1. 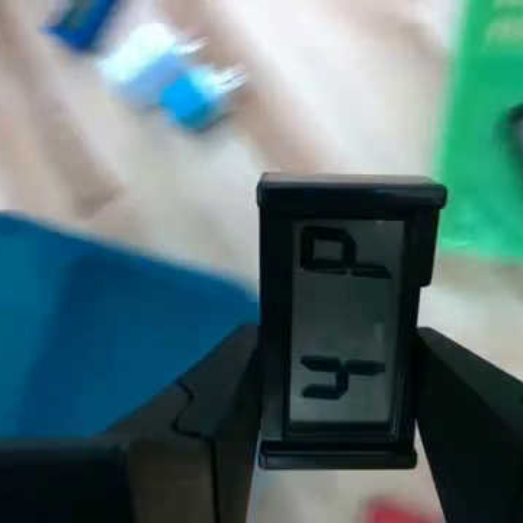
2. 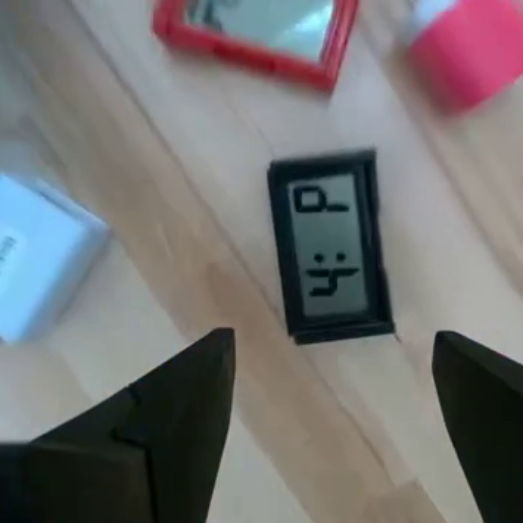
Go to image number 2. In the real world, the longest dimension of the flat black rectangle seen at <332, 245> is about 60 millimetres.
